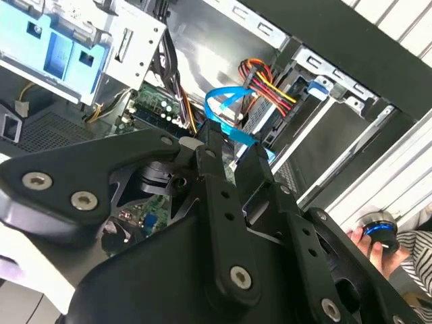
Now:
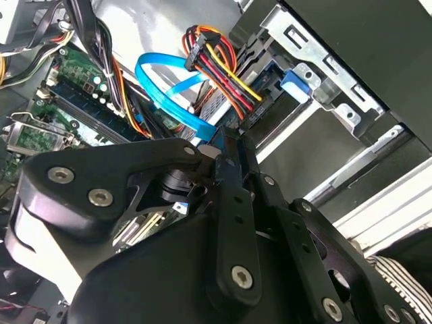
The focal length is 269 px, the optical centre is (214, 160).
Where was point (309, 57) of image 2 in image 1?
[323, 72]
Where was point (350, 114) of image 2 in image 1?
[356, 103]
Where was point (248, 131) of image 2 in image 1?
[289, 124]
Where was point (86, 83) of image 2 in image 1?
[156, 107]
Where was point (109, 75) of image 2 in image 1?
[180, 99]
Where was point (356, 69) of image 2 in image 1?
[353, 75]
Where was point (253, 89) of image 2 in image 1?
[289, 95]
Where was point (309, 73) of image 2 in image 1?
[325, 81]
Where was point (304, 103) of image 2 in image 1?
[324, 100]
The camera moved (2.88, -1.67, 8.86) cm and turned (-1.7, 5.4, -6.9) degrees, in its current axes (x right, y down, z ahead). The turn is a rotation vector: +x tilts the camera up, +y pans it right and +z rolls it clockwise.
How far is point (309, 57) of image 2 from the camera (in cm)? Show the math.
Same point in image 1: (323, 72)
Lens distortion: small
With the camera's turn undone = (323, 72) rotated by (1.7, -5.4, 6.9) degrees = (305, 78)
Shift in y = 78 − 57 = 21 px
Pixels from centre = 78 − 160 = -82 px
Depth = (focal length × move down − pixels from centre × move ahead) ÷ shift = (269 × (-1.67) − (-82) × 8.86) ÷ 21 = (-449.23 − (-726.52)) ÷ 21 = 277.29 ÷ 21 = 13.2 cm
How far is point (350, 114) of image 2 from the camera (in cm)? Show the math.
Same point in image 1: (356, 103)
Lens distortion: small
With the camera's turn undone = (356, 103) rotated by (1.7, -5.4, 6.9) degrees = (332, 113)
Shift in x = 332 − 350 = -18 px
Pixels from centre = 332 − 214 = 118 px
Depth = (focal length × move right − pixels from centre × move ahead) ÷ shift = (269 × 2.88 − 118 × 8.86) ÷ (-18) = (774.72 − 1045.48) ÷ (-18) = -270.76 ÷ (-18) = 15.0 cm
